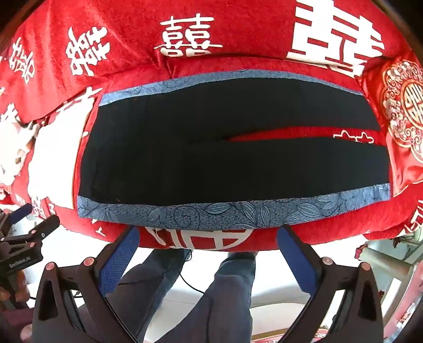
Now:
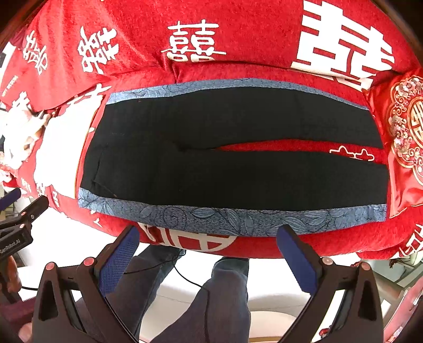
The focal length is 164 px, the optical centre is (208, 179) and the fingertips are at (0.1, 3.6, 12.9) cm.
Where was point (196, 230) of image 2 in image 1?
[211, 227]
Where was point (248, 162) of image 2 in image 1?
[258, 152]
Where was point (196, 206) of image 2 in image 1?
[210, 203]
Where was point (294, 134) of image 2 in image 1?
[297, 121]
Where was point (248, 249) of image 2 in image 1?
[265, 241]
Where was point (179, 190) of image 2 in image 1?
[190, 187]
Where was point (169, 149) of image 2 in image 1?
[172, 145]
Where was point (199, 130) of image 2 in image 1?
[204, 123]
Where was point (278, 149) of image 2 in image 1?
[284, 137]
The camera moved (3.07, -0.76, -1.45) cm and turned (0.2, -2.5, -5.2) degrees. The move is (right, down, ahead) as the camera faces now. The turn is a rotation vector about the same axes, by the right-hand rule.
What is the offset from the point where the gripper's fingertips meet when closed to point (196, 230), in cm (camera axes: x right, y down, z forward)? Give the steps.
Same point in image 1: (211, 227)
Lens distortion: small
Corrected for the turn = (211, 227) rotated by (-0.2, 2.5, 5.2) degrees = (214, 228)
Shift in x = 214 - 196 = 18 px
Pixels from centre = 214 - 208 = 6 px
Depth = (focal length * move right - pixels from centre * move ahead) / shift = (164 * 3.07 - 6 * (-1.45)) / 18 = (503.48 - (-8.7)) / 18 = 512.18 / 18 = 28.5 cm
Right of the camera: about -2.1 cm
Down from the camera: about 9.2 cm
From the fingertips = (right, down, depth) - fingertips = (-2.1, 9.2, 28.5) - (0.1, 3.6, 12.9) = (-2.2, 5.6, 15.6) cm
Between the fingers? no
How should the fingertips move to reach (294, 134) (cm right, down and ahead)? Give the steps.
Same point in image 1: (297, 121)
Lens distortion: too large to triangulate
Estimated depth: about 27.0 cm
Right of the camera: about 16.4 cm
Down from the camera: about -8.4 cm
From the fingertips = (right, down, depth) - fingertips = (16.4, -8.4, 27.0) - (0.1, 3.6, 12.9) = (16.3, -12.0, 14.1) cm
Between the fingers? no
